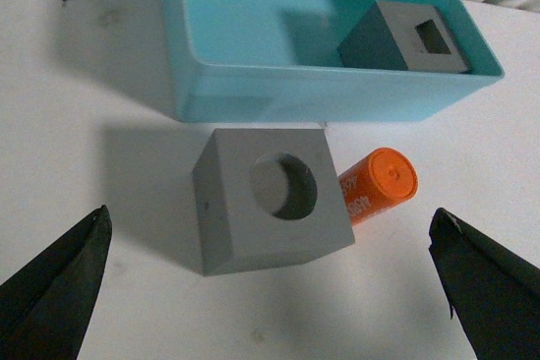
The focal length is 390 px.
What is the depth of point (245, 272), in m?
0.314
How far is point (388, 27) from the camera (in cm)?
39.3
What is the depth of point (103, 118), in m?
0.344
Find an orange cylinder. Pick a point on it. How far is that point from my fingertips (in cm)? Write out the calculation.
Where the fingertips would meet: at (261, 212), depth ≈ 10.2 cm
Orange cylinder: at (381, 182), depth ≈ 29.5 cm
Forward = object depth - fingertip depth = 29.5 - 10.2 = 19.3 cm
Right of the fingertips ≈ 10.7 cm
Down from the fingertips ≈ 1.8 cm
Distance = √(forward² + right² + down²) = √(19.3² + 10.7² + 1.8²) = 22.1 cm
